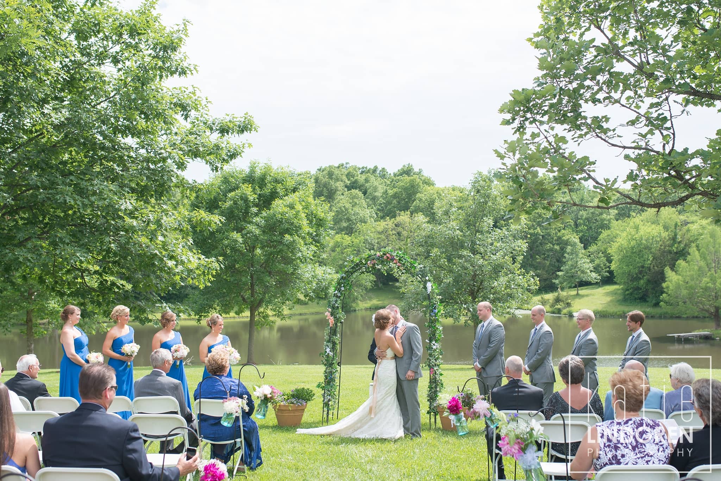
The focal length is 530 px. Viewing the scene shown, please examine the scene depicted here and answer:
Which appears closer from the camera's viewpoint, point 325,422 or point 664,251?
point 325,422

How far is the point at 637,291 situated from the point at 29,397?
56.5m

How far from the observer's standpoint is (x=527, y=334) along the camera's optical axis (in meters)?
33.2

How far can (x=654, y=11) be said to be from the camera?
219 inches

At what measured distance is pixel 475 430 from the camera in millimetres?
8188

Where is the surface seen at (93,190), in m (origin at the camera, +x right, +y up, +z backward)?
(-5.10, 0.96, -10.12)

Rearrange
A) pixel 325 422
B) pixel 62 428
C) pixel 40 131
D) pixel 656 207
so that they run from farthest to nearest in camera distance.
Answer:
1. pixel 40 131
2. pixel 325 422
3. pixel 656 207
4. pixel 62 428

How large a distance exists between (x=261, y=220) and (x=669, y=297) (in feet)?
117

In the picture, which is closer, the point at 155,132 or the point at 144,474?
the point at 144,474

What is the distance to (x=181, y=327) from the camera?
1550 inches

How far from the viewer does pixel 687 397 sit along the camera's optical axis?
5203 mm

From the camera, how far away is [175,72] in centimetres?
1295

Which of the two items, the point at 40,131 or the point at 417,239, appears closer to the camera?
the point at 40,131

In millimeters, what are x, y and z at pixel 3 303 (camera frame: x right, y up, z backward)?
(-11394, -2007, -16891)

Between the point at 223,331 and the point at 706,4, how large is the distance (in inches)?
1241

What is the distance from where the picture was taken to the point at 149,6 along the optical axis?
1336 centimetres

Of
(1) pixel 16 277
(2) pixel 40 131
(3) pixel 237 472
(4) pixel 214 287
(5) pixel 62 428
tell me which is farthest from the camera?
(4) pixel 214 287

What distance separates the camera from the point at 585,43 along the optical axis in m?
4.96

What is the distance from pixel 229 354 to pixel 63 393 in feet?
9.73

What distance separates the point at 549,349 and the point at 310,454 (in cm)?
365

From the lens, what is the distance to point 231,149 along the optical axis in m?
14.6

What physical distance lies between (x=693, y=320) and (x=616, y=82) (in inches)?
1758

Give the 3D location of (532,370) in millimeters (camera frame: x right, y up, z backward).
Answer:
(2527, -1921, -7789)
